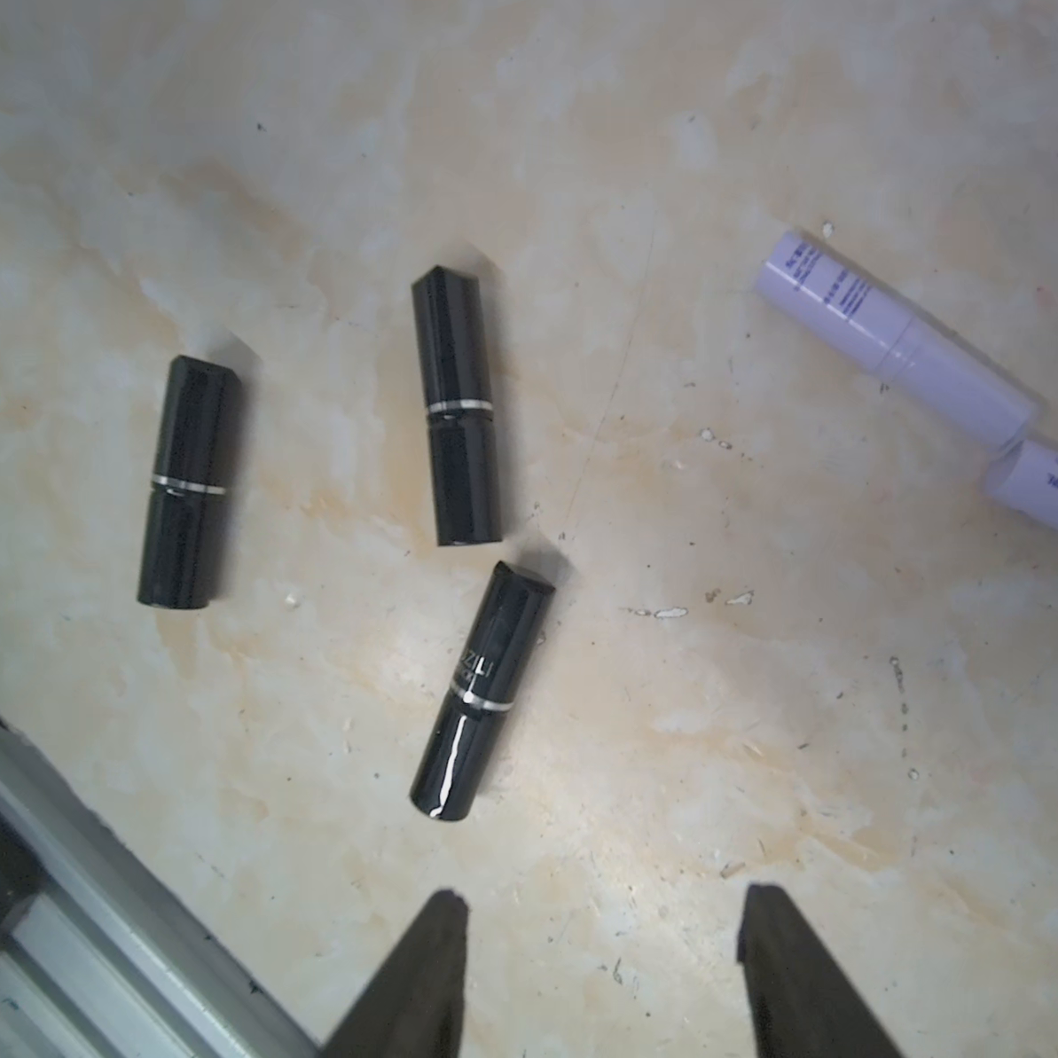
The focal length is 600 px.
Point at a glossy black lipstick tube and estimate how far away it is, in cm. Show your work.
Pixel: (513, 601)
Opposite edges: (433, 817), (528, 573)
Size in the image = sqrt((528 - 433)^2 + (817 - 573)^2) = 262 px
Physical size ≈ 7.4 cm
Distance from the camera = focal length * physical size / size in the image = 600 * 7.4 / 262 = 16.9 cm
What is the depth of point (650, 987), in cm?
19.2
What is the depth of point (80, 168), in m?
0.21
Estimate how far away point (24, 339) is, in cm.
21.4
